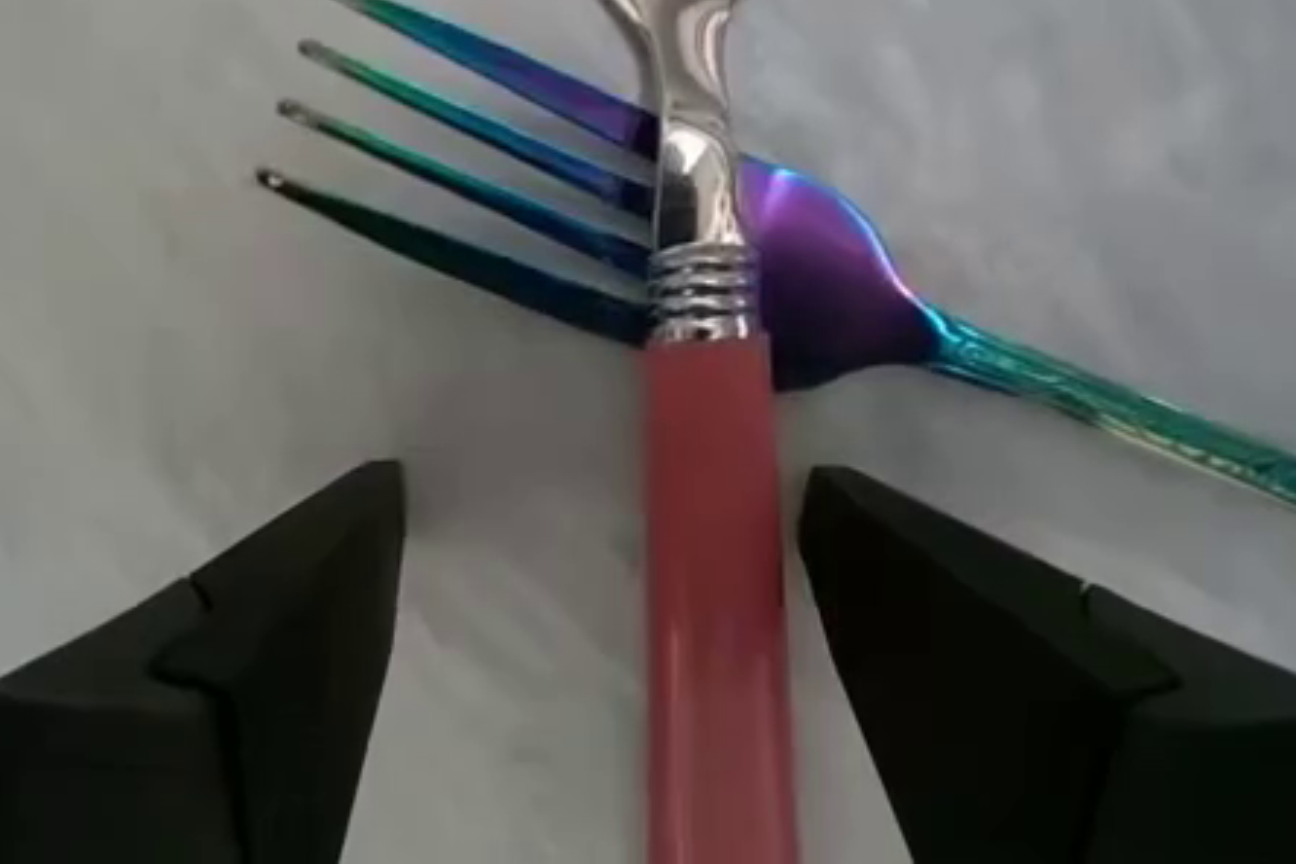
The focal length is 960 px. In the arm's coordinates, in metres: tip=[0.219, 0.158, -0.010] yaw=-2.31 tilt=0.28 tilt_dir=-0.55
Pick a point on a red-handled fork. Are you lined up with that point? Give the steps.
Red-handled fork: pixel (707, 541)
Going straight down, the gripper lands at: (614, 510)
Error right in the picture: about 0.008 m
Error up in the picture: about 0.000 m
Picture right, in the arm's axes = (cos(yaw), sin(yaw)) = (cos(-2.31), sin(-2.31)) = (-0.674, -0.739)
Picture up, in the arm's axes = (-sin(yaw), cos(yaw)) = (0.739, -0.674)
Move = error right * picture right + error up * picture up = 0.008 * (-0.674, -0.739) + 0.000 * (0.739, -0.674) = (-0.005, -0.006) m
New position = tip + move = (0.219, 0.158) + (-0.005, -0.006) = (0.214, 0.152) m
Length of the move = sqrt((-0.005)^2 + (-0.006)^2) = 0.008 m
Lined up (within 0.02 m)? 0.008 < 0.02, so yes
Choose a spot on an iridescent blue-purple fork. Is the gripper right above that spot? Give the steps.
Iridescent blue-purple fork: pixel (827, 281)
Going straight down, the gripper lands at: (614, 510)
Error right in the picture: about 0.022 m
Error up in the picture: about 0.026 m
Picture right, in the arm's axes = (cos(yaw), sin(yaw)) = (cos(-2.31), sin(-2.31)) = (-0.674, -0.739)
Picture up, in the arm's axes = (-sin(yaw), cos(yaw)) = (0.739, -0.674)
Move = error right * picture right + error up * picture up = 0.022 * (-0.674, -0.739) + 0.026 * (0.739, -0.674) = (0.004, -0.034) m
New position = tip + move = (0.219, 0.158) + (0.004, -0.034) = (0.223, 0.124) m
Length of the move = sqrt(0.004^2 + (-0.034)^2) = 0.034 m
Lined up (within 0.02 m)? 0.034 >= 0.02, so no
